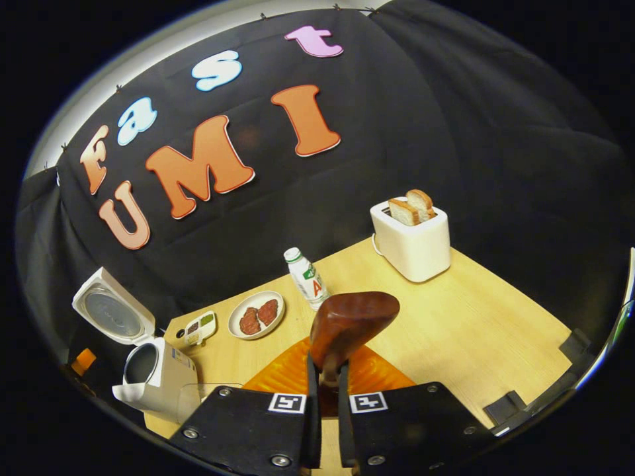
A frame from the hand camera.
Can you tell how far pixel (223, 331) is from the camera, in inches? 22.2
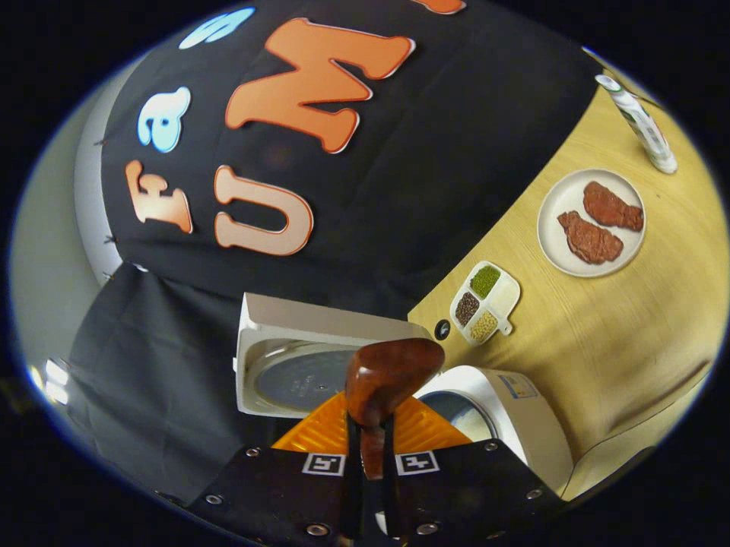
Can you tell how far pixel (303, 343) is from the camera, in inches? 7.0
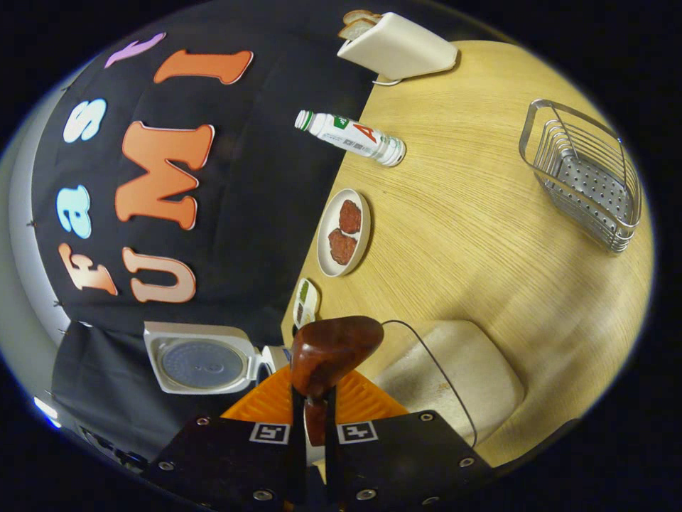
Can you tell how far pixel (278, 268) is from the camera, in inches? 31.0
